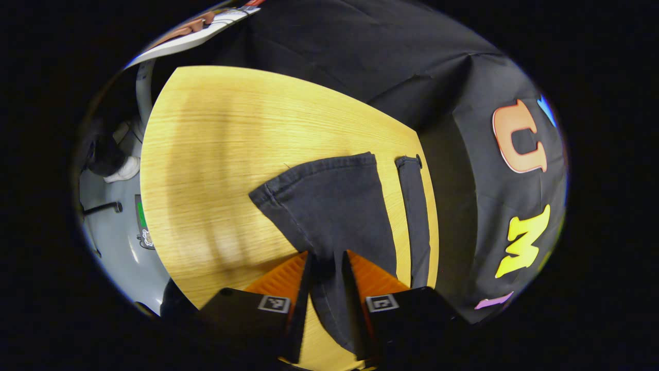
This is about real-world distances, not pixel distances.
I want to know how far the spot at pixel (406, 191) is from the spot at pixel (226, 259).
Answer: about 33.1 cm
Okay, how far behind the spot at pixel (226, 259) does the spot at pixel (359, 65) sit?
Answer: about 33.9 cm
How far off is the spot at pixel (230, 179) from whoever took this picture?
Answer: about 11.3 cm
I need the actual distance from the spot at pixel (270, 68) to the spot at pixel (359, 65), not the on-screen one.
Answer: about 34.9 cm
